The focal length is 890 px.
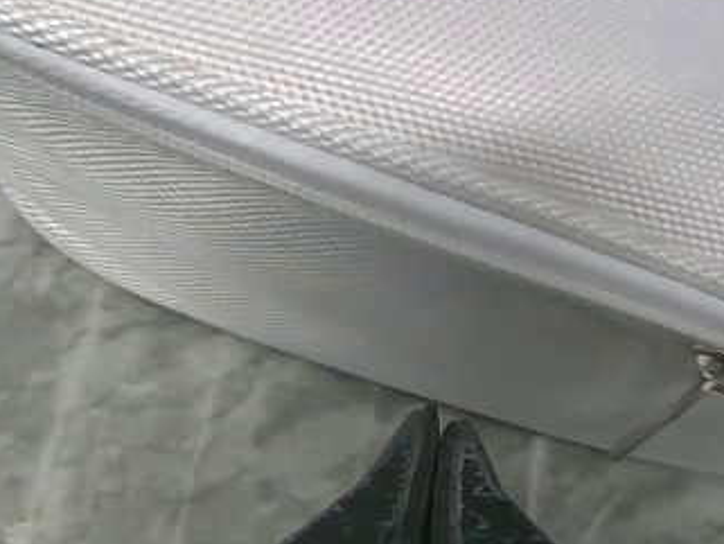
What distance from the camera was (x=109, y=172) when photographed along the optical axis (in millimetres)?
147

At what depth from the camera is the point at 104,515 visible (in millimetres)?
185

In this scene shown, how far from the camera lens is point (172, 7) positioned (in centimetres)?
11.9

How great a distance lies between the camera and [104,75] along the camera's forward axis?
0.386 feet

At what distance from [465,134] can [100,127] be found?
53 mm

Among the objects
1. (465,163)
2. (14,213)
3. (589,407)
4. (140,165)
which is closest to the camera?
(465,163)

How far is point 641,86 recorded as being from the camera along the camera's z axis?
0.418 ft

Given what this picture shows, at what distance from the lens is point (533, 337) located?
14.7cm

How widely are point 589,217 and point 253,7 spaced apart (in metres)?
0.053

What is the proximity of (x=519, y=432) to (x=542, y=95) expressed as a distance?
0.338 feet

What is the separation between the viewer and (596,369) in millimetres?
151

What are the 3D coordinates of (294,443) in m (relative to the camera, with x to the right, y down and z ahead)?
(-0.014, 0.038, 0.196)

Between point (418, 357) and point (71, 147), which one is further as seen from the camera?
point (418, 357)

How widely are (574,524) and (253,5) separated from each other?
136mm

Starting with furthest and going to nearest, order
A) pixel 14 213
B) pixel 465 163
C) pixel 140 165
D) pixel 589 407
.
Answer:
1. pixel 14 213
2. pixel 589 407
3. pixel 140 165
4. pixel 465 163

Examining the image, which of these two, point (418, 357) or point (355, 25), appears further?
point (418, 357)

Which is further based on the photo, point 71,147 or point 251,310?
point 251,310

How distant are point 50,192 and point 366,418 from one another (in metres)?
0.080

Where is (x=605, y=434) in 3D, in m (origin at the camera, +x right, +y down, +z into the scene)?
(0.052, 0.035, 0.183)

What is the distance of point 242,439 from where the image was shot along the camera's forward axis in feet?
0.639

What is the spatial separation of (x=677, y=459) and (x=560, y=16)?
110 mm

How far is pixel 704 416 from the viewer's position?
15.4 cm

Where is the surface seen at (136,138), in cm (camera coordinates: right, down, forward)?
(-3.2, -1.9, 13.3)
